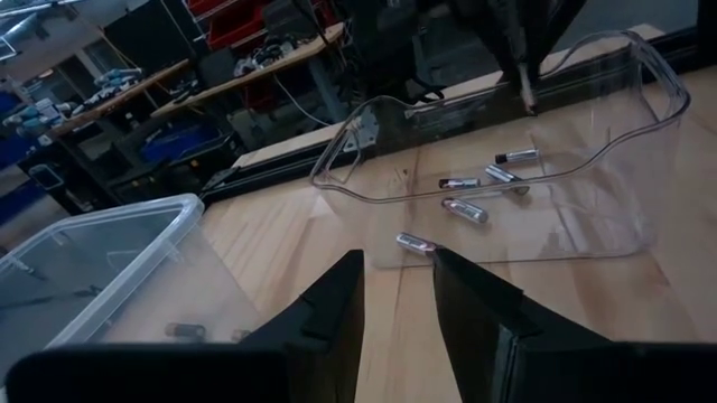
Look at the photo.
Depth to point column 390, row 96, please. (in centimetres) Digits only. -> 49
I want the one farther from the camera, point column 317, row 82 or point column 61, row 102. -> point column 61, row 102
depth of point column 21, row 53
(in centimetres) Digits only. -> 400
